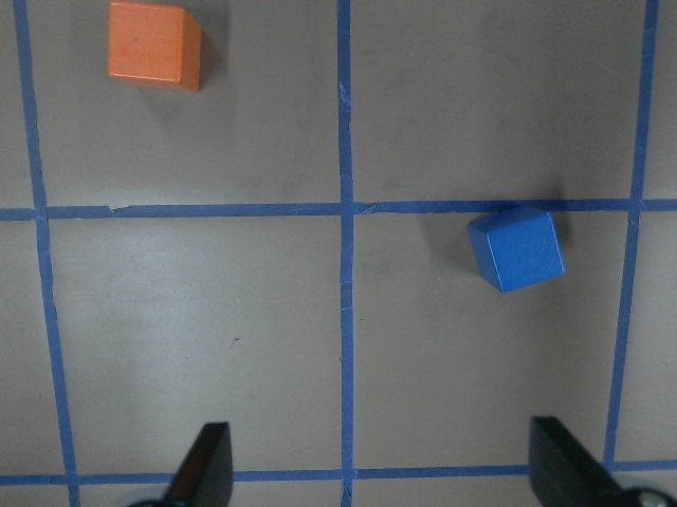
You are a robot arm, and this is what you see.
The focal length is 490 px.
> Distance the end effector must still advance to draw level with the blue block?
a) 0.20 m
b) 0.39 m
a
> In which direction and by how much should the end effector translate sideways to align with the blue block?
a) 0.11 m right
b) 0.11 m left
a
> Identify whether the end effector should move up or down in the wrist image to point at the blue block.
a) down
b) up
b
